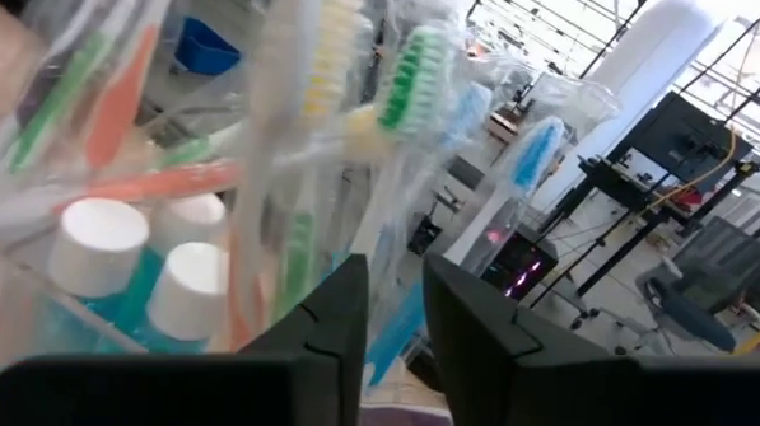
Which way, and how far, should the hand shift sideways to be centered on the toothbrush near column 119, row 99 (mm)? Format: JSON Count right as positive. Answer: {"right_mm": -94}
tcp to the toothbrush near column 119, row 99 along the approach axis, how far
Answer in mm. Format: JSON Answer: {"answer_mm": 52}
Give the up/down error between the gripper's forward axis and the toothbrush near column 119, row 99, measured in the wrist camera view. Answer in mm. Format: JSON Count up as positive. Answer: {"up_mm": 38}
